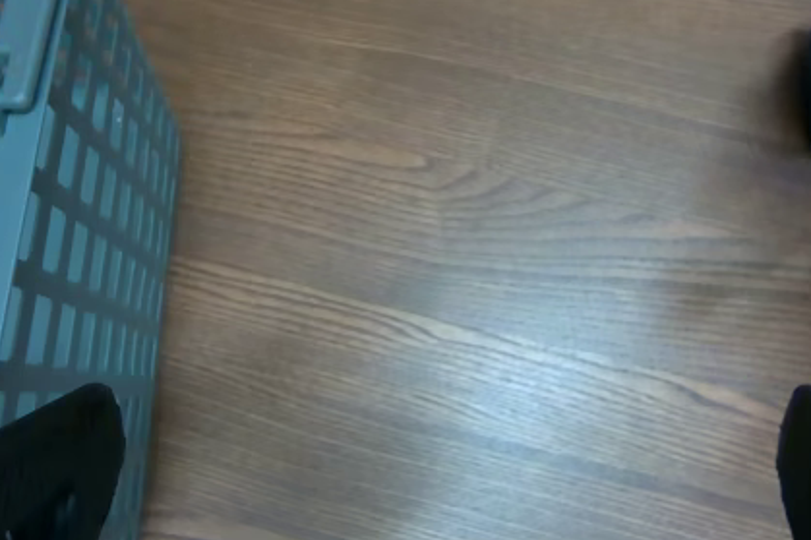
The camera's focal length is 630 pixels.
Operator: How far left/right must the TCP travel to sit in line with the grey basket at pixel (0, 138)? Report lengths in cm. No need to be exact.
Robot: 15 to the left
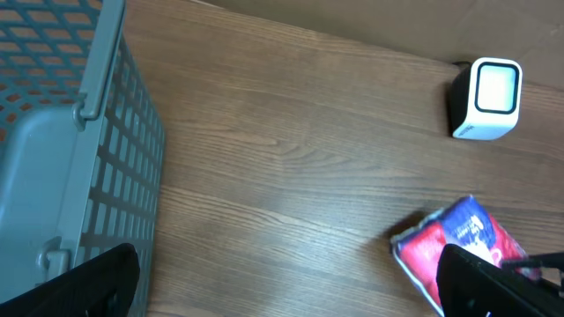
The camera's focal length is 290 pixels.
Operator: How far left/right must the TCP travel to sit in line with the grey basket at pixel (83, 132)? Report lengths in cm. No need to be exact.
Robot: 15 to the left
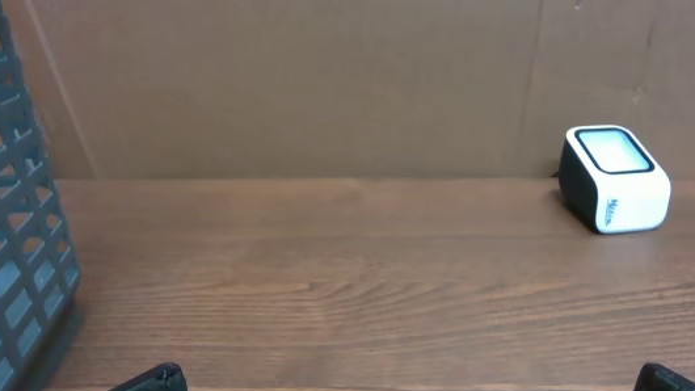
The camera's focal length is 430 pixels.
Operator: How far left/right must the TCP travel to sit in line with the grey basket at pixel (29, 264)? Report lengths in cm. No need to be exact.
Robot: 25 to the left
